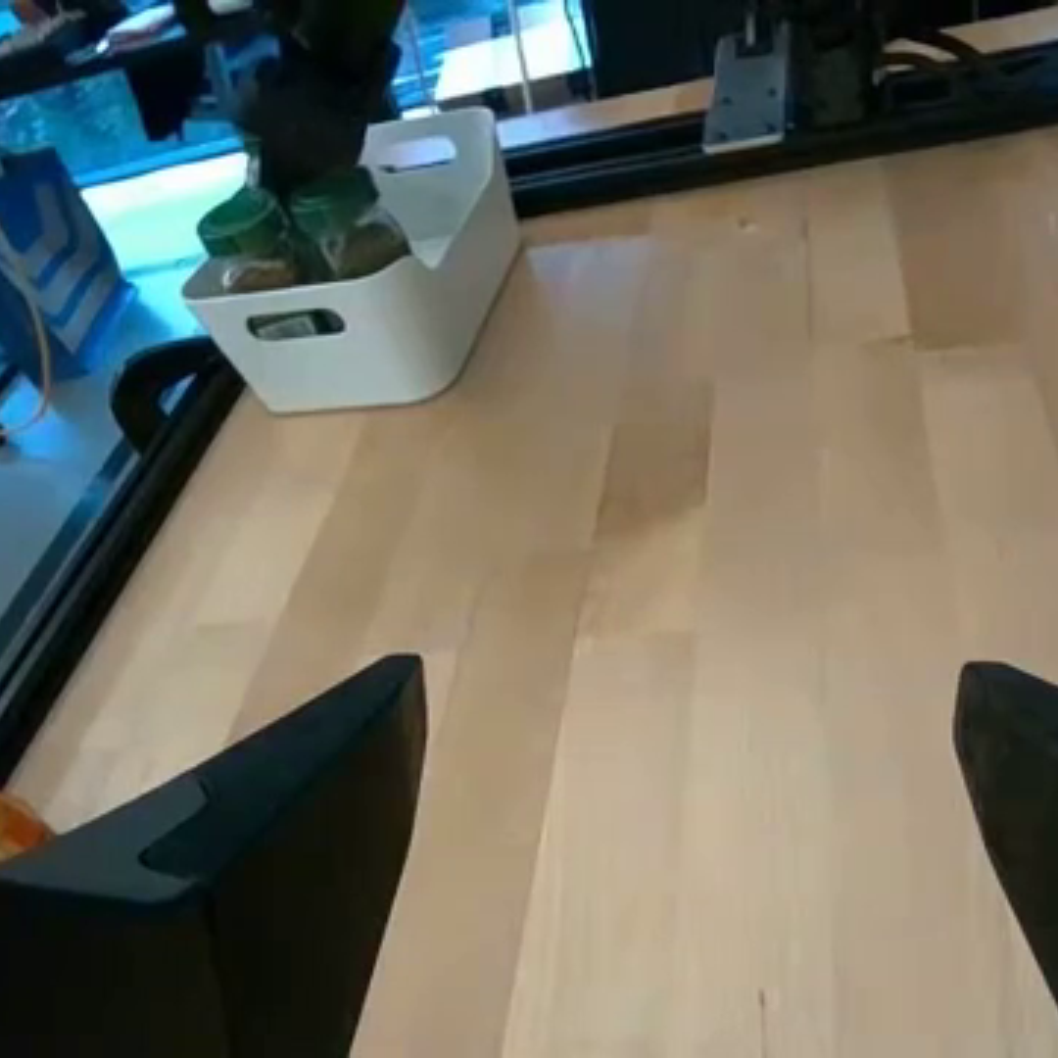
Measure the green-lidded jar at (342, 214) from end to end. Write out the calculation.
Physical span ≈ 4.9 cm
Opposite edges: (324, 176), (371, 271)
Apparent span = sqrt((371 - 324)^2 + (271 - 176)^2) = 106 px
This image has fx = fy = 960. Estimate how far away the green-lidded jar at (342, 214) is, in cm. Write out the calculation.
Depth = focal length * physical span / apparent span = 960 * 4.9 / 106 = 44.4 cm
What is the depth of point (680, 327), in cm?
50.2
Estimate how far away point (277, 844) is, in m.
0.069
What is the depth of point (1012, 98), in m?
0.549
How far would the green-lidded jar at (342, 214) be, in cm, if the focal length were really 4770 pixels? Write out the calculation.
Depth = focal length * physical span / apparent span = 4770 * 4.9 / 106 = 220.5 cm
